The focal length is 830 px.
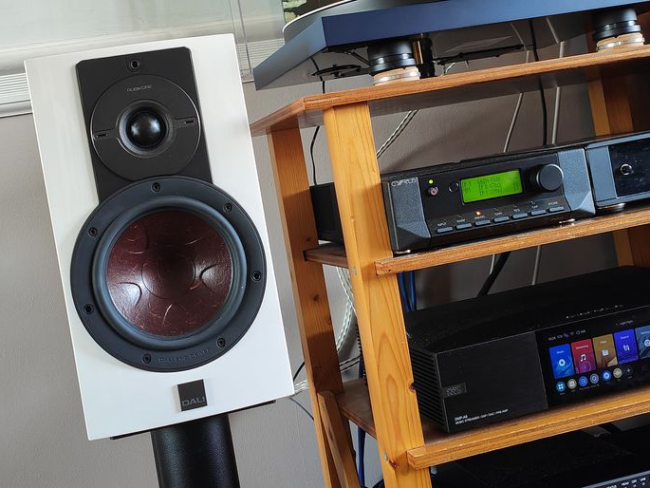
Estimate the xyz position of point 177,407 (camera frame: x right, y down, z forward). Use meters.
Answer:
(-0.15, 0.17, 0.87)

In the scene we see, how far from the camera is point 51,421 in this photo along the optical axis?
126 cm

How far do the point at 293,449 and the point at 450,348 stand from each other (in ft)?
1.83

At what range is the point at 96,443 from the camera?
50.1 inches

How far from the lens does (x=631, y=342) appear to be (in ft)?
2.93

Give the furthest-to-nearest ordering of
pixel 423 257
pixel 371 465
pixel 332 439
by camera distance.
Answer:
1. pixel 371 465
2. pixel 332 439
3. pixel 423 257

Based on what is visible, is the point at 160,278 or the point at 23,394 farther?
the point at 23,394

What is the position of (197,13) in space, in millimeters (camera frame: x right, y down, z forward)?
(-197, -357, 1295)

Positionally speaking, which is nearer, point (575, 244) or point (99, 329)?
point (99, 329)

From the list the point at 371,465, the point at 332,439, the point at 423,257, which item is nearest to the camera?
the point at 423,257

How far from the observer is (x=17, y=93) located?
48.1 inches

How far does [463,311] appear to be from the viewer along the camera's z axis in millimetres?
1070

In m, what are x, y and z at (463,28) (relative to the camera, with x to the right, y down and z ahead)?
(0.14, -0.22, 0.86)

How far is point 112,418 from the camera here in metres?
0.86

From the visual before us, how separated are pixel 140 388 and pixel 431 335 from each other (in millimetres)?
328

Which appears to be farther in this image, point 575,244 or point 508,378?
point 575,244

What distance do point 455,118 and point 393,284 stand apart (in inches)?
24.0

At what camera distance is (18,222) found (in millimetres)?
1244

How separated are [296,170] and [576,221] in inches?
15.2

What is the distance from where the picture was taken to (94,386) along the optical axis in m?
0.86

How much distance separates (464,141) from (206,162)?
0.62 meters

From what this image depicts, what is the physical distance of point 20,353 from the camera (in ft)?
4.09

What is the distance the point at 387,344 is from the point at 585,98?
77cm
